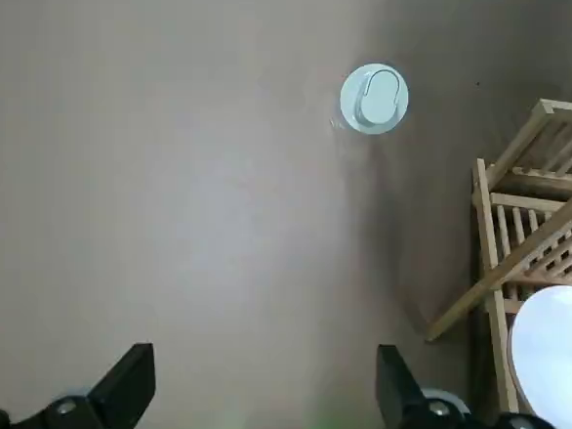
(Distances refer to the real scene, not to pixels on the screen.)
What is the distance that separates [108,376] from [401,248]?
0.54 metres

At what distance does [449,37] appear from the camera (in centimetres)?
53.2

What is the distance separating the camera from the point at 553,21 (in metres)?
0.52

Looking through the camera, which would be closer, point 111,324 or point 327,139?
point 327,139

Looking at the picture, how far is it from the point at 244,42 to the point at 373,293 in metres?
0.43

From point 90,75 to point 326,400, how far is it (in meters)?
0.66

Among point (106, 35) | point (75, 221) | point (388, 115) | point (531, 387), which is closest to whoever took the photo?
point (388, 115)

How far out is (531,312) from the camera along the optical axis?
1.413ft

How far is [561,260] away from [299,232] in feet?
1.13

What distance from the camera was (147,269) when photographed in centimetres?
62.8

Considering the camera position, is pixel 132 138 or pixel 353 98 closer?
pixel 353 98

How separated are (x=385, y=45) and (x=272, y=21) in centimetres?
16.1

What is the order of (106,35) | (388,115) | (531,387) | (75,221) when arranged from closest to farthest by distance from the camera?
(388,115) < (531,387) < (106,35) < (75,221)

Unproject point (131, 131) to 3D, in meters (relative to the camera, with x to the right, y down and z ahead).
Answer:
(-0.236, -0.126, 0.582)

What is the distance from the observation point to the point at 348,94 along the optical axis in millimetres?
341

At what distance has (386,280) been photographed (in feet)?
2.00

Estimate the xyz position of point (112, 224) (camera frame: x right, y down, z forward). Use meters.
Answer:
(-0.282, 0.016, 0.615)

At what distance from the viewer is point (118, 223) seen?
0.61 meters

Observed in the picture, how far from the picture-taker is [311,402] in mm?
663

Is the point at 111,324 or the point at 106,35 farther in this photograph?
the point at 111,324

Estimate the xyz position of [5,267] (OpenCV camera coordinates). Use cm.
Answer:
(-47.8, 9.0, 63.8)

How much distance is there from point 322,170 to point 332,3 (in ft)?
0.76

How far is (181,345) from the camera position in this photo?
0.65 m
